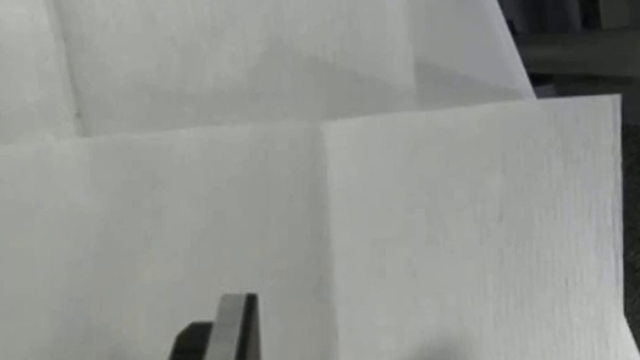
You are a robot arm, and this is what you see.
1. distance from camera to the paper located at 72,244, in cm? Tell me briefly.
Around 17.7 cm.
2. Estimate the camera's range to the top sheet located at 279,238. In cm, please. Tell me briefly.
Somewhere near 18.2 cm.
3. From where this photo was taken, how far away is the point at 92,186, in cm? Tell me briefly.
Roughly 17.6 cm from the viewpoint.
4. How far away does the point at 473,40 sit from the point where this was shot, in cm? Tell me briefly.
That's 18.5 cm.
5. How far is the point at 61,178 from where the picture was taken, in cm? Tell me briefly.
17.5 cm or so.
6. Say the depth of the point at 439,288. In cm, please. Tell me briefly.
Around 19.0 cm.
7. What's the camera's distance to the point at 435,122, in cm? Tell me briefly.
About 18.4 cm from the camera.
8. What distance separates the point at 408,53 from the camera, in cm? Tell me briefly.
18.2 cm, roughly.
